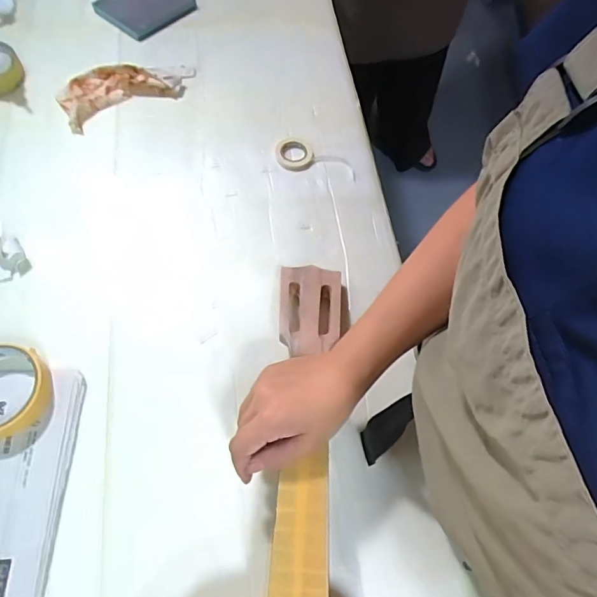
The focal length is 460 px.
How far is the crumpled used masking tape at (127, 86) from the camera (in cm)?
61.5
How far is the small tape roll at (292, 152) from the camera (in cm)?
58.5
